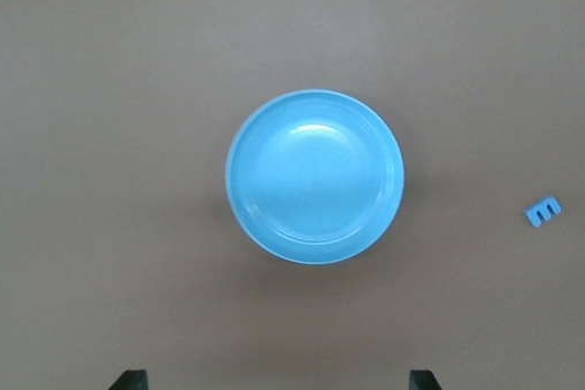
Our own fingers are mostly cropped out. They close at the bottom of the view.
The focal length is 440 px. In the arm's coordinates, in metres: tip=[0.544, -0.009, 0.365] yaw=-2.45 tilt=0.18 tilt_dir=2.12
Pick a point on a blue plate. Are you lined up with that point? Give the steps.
Blue plate: pixel (315, 167)
Where the gripper would land: (305, 184)
Offset right in the picture: about 0.013 m
Offset up in the picture: about 0.019 m
Picture right, in the arm's axes = (cos(yaw), sin(yaw)) = (cos(-2.45), sin(-2.45)) = (-0.770, -0.638)
Picture up, in the arm's axes = (-sin(yaw), cos(yaw)) = (0.638, -0.770)
Move = offset right * picture right + offset up * picture up = 0.013 * (-0.770, -0.638) + 0.019 * (0.638, -0.770) = (0.002, -0.023) m
New position = tip + move = (0.544, -0.009) + (0.002, -0.023) = (0.546, -0.032) m
Distance to move = sqrt(0.002^2 + (-0.023)^2) = 0.023 m
Lined up (within 0.02 m)? 0.023 >= 0.02, so no
